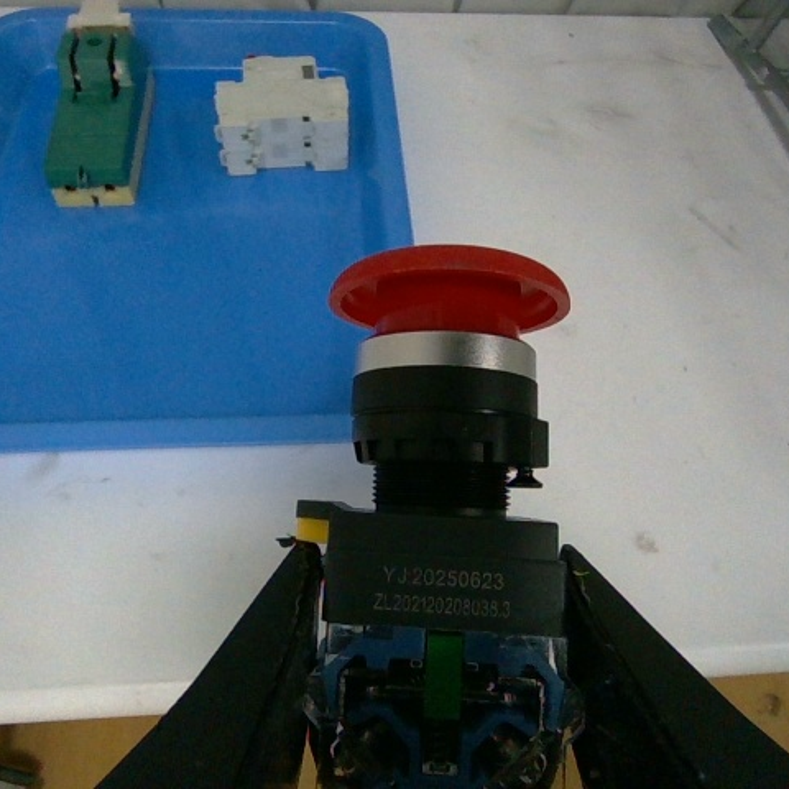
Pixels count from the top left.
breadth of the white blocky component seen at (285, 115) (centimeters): 7.4
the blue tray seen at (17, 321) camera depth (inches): 13.2
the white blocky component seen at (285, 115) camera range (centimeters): 37.1
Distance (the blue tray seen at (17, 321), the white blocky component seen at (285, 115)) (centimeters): 18.4
